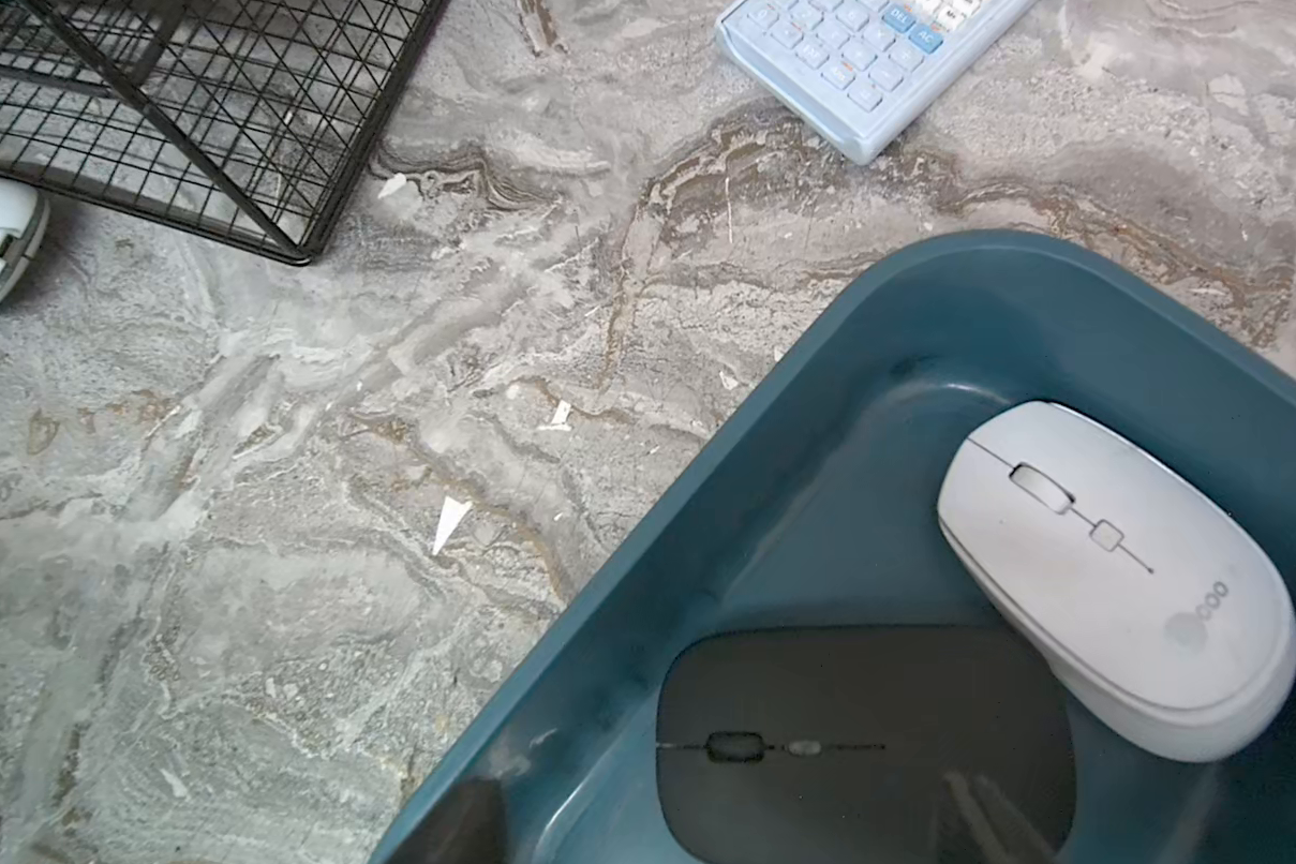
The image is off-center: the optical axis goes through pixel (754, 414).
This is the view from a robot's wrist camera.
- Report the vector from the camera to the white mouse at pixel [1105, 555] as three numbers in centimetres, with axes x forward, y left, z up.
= (19.2, -10.2, -3.7)
